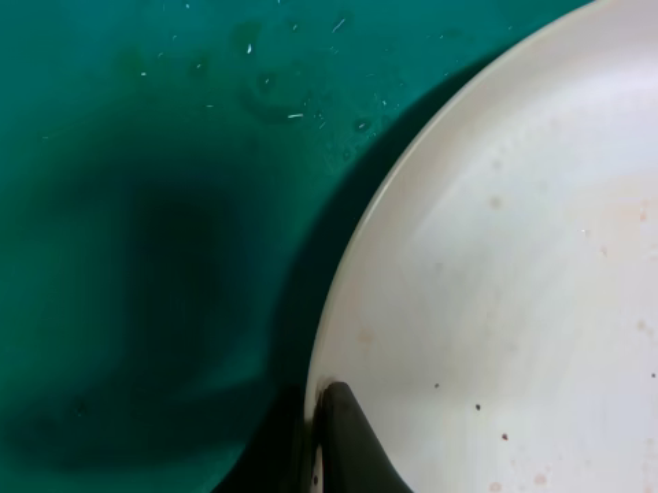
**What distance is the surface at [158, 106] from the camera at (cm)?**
9.0 cm

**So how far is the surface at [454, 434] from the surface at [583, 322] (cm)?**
4.2 cm

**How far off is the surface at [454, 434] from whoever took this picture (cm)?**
10.5 cm

